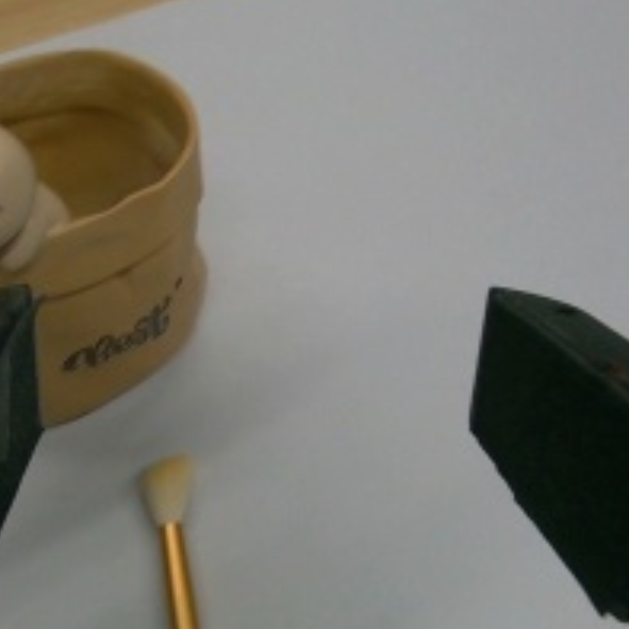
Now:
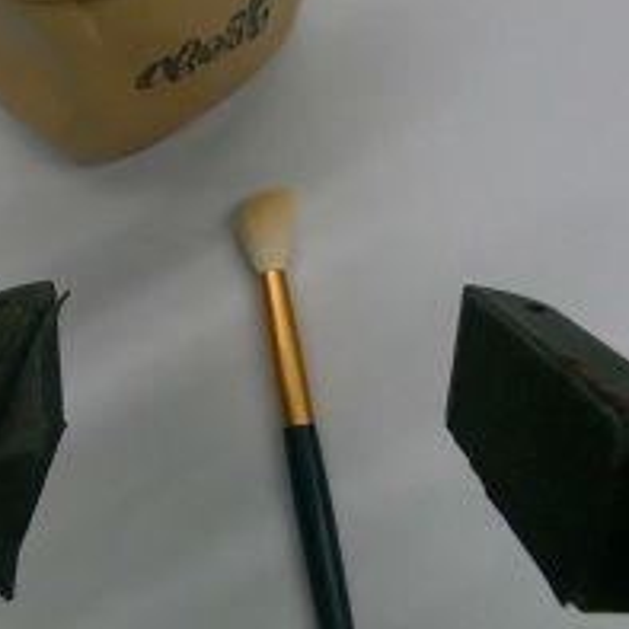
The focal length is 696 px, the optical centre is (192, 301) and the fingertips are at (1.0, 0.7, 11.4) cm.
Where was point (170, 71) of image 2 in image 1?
[90, 358]
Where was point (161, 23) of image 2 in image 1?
[82, 323]
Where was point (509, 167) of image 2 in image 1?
[369, 439]
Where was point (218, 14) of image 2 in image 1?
[126, 318]
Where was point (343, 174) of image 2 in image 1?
[232, 445]
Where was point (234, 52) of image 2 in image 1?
[142, 347]
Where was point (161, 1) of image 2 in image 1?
[82, 307]
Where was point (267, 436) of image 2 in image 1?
out of view
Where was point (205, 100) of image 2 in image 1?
[118, 386]
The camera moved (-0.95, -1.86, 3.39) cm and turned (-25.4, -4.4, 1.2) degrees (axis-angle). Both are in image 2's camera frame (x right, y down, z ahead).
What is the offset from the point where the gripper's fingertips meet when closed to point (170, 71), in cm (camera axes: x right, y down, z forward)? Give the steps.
In image 1: (90, 358)
Lens distortion: small
Without the rotation = (90, 358) rotated by (25.4, 4.4, -1.2) degrees = (138, 40)
Parallax in x = 138 - 170 = -32 px
Pixels from centre = 138 - 192 = -54 px
Depth = (focal length * move right - pixels from centre * move ahead) / parallax = (696 * (-0.95) - (-54) * 3.39) / (-32) = (-661.2 - (-183.06)) / (-32) = -478.14 / (-32) = 14.9 cm
Right of the camera = (x - centre x) * depth / focal length = (170 - 192) * 14.9 / 696 = -0.5 cm
Down from the camera = (y - centre y) * depth / focal length = (71 - 301) * 14.9 / 696 = -4.9 cm
Offset = (right, down, depth) - fingertips = (-0.5, -4.9, 14.9) - (1.0, 0.7, 11.4) = (-1.5, -5.6, 3.5) cm
Between the fingers? no
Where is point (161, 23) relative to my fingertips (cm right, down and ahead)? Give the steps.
In image 1: (82, 323)
Lens distortion: small
Without the rotation = (82, 323) rotated by (25.4, 4.4, -1.2) degrees = (127, 0)
Parallax in x = 127 - 161 = -34 px
Pixels from centre = 127 - 192 = -65 px
Depth = (focal length * move right - pixels from centre * move ahead) / parallax = (696 * (-0.95) - (-65) * 3.39) / (-34) = (-661.2 - (-220.35)) / (-34) = -440.85 / (-34) = 13.0 cm
Right of the camera = (x - centre x) * depth / focal length = (161 - 192) * 13.0 / 696 = -0.6 cm
Down from the camera = (y - centre y) * depth / focal length = (23 - 301) * 13.0 / 696 = -5.2 cm
Offset = (right, down, depth) - fingertips = (-0.6, -5.2, 13.0) - (1.0, 0.7, 11.4) = (-1.6, -5.9, 1.6) cm
Between the fingers? no
